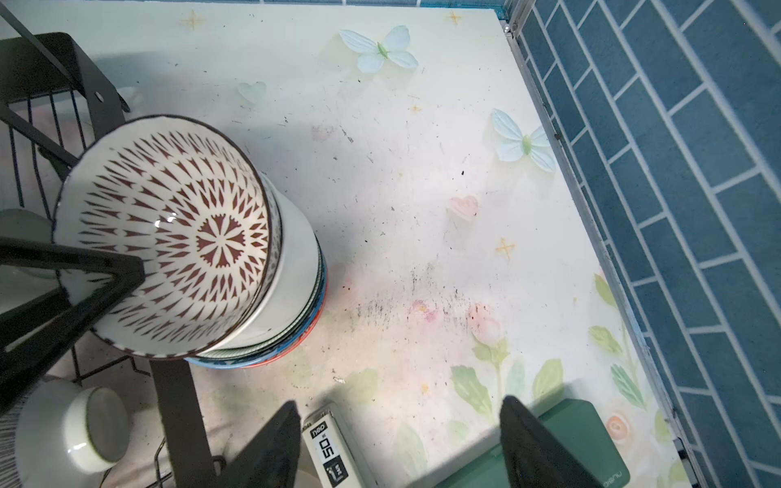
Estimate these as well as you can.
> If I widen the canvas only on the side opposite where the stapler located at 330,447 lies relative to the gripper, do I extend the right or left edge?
Right
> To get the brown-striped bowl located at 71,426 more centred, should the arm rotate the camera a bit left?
Yes
